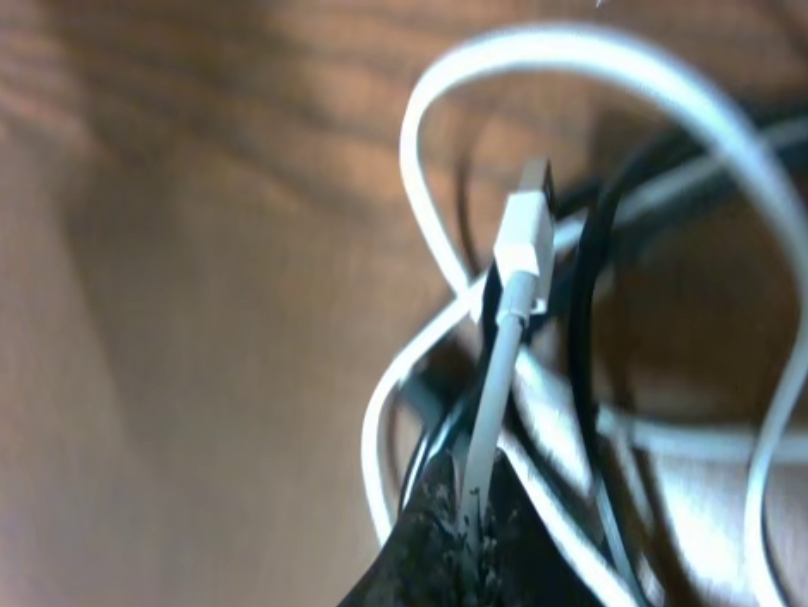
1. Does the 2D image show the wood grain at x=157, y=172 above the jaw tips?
Yes.
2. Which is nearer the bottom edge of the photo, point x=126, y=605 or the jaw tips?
Point x=126, y=605.
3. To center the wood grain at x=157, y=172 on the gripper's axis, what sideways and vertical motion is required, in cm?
Left: 9.3 centimeters; up: 3.8 centimeters.
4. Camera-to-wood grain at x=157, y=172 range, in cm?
17.2 centimeters.
